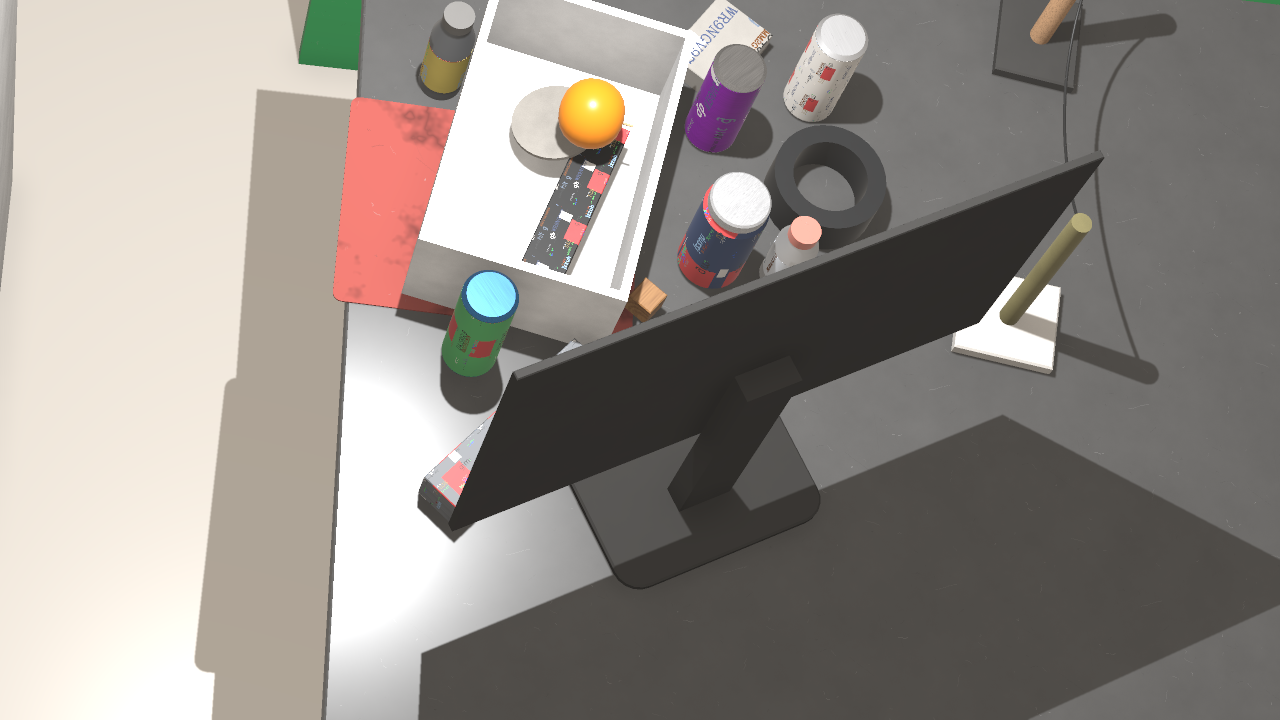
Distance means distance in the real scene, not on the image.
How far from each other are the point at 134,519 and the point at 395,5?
0.824 m

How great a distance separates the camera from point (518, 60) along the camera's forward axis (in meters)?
2.894

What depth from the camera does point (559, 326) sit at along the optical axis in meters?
2.758

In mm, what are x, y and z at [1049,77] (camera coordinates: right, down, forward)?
(423, -292, 3005)

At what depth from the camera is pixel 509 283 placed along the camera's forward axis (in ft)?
8.695

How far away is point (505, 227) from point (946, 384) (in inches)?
18.04

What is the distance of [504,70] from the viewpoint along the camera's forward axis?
2887mm

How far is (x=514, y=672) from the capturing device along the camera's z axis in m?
2.645

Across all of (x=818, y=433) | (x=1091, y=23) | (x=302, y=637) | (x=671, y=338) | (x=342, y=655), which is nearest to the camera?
(x=671, y=338)

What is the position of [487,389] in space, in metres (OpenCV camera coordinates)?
(-0.144, 0.028, 2.751)

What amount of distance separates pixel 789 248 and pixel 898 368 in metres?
0.172

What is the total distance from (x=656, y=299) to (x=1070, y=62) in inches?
21.50

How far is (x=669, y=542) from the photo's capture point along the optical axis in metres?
2.716

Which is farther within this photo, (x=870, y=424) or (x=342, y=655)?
(x=870, y=424)

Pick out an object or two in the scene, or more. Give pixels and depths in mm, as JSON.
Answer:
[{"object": "coaster", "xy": [542, 125], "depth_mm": 2835}, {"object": "can", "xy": [825, 67], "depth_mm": 2841}]

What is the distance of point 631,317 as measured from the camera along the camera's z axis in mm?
2811

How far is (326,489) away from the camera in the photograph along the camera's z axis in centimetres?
347.6

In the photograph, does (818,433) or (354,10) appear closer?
(818,433)
